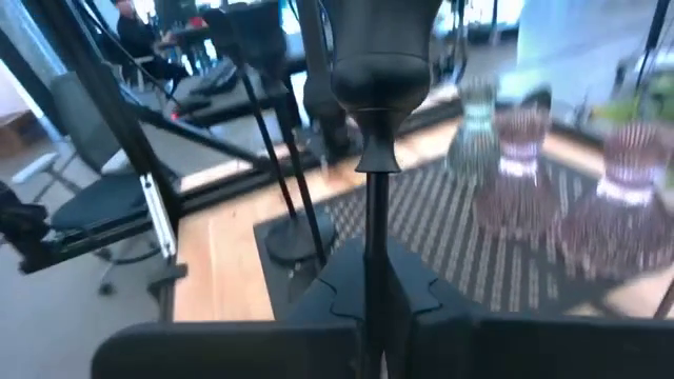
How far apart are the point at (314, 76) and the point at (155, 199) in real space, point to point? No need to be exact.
approximately 367 millimeters

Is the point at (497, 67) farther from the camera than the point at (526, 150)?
yep

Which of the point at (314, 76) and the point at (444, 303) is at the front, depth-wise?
the point at (444, 303)

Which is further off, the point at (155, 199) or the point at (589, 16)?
the point at (589, 16)

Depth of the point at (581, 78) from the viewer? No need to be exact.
approximately 2617 millimeters

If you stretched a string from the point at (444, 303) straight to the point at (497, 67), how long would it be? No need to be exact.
approximately 3641 millimeters

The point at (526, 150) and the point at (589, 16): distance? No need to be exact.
approximately 4877 millimeters

